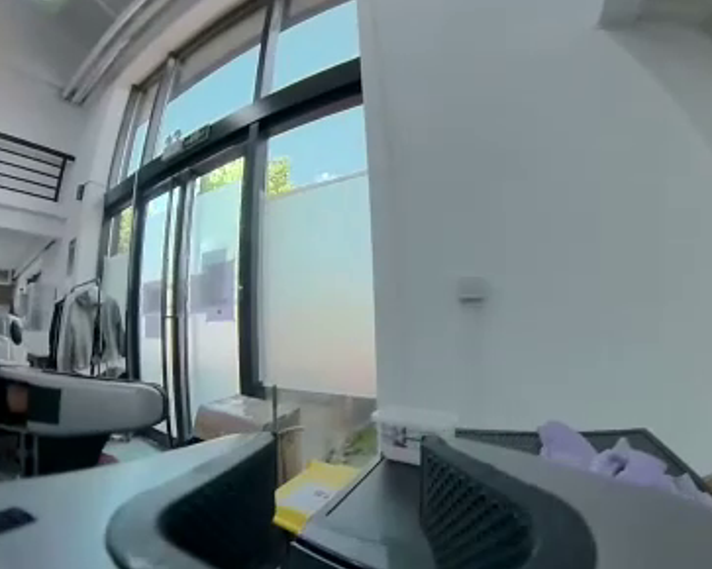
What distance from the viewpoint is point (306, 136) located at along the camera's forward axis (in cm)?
181.0

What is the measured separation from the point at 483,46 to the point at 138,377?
352.6cm

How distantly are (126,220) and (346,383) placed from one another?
10.004 ft

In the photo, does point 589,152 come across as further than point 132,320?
No

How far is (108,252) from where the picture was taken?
2894 millimetres

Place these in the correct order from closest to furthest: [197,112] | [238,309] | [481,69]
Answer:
[481,69] → [238,309] → [197,112]

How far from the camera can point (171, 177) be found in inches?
93.93

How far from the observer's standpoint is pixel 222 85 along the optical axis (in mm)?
2245

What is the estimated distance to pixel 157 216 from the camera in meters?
2.447

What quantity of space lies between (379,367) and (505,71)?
1346 mm

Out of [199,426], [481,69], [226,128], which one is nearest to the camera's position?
[481,69]

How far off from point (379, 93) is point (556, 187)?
2.893ft

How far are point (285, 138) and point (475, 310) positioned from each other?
1.666m

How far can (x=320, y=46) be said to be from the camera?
1.778m

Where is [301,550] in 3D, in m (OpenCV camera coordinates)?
(-0.070, 0.349, 0.303)

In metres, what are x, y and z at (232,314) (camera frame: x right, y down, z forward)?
(-0.830, 0.201, 1.887)

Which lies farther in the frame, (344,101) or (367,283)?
(344,101)

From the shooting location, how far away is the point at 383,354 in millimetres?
1126

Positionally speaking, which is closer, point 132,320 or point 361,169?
point 361,169

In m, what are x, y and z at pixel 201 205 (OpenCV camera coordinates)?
(-1.249, -0.652, 2.193)

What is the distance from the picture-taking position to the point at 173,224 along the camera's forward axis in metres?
2.294

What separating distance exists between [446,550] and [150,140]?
3.832 meters

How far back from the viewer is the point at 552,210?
3.070 ft
